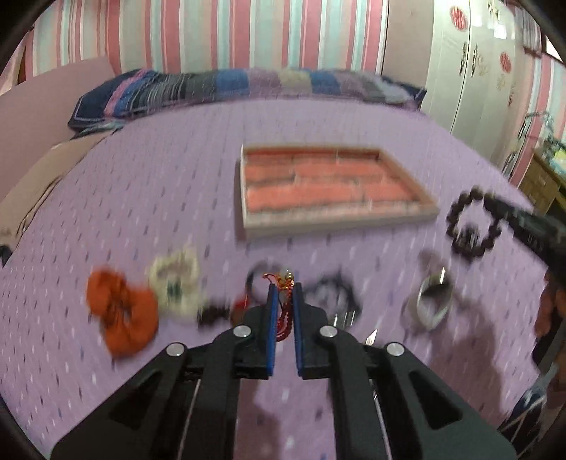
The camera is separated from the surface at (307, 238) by 11.4 in.
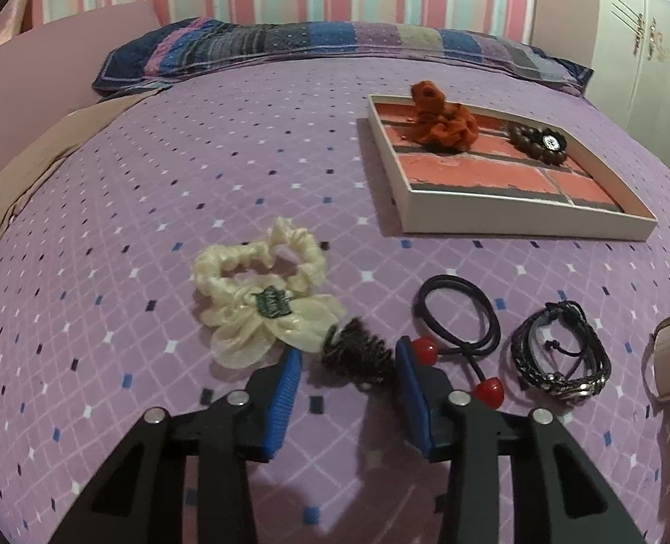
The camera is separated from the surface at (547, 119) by 17.0 in.
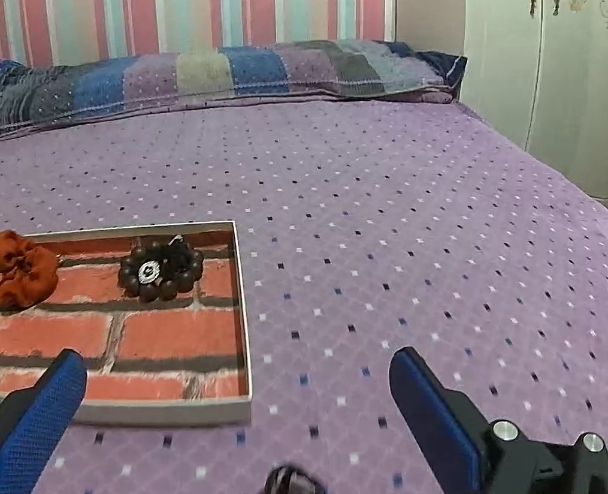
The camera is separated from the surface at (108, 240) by 15.7 in.
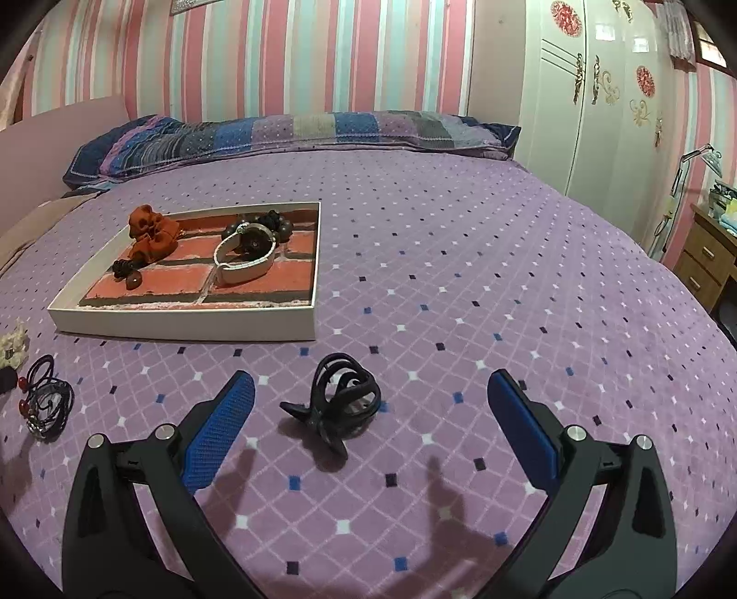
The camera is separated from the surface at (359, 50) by 47.0 in.
